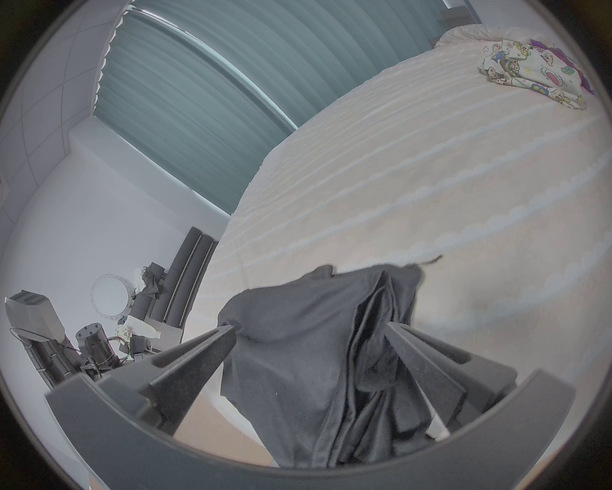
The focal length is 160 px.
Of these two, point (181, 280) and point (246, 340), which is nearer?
point (246, 340)

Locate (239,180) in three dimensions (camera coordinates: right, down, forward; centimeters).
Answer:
(-79.2, -78.0, 183.2)

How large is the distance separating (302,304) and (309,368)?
6.7 centimetres

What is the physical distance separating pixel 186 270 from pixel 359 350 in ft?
6.847

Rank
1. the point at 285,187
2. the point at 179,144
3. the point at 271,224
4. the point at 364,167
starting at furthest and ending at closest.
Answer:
the point at 179,144 → the point at 285,187 → the point at 271,224 → the point at 364,167

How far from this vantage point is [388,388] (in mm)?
89

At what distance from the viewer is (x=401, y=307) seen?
118 mm

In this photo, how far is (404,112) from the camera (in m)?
0.281

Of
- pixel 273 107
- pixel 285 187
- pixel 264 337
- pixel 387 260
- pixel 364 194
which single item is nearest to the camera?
pixel 387 260

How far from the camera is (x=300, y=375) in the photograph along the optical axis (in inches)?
5.28

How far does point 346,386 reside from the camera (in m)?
0.104

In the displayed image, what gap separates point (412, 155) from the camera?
212 millimetres

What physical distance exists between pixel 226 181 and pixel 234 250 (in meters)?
1.716

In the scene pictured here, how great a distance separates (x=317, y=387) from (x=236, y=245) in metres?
0.492

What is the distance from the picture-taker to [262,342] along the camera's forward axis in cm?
18.9

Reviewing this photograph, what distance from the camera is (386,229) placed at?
0.616 feet

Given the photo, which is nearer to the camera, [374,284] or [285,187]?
[374,284]

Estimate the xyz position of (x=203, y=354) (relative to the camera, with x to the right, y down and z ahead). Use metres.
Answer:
(-0.047, 0.050, 0.060)

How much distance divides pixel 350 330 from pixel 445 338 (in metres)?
0.080

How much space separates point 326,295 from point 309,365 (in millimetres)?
71

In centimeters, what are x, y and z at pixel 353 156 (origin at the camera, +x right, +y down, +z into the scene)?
(10.4, -19.2, 32.5)

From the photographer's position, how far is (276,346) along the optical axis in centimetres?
17.3

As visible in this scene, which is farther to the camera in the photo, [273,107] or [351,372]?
[273,107]
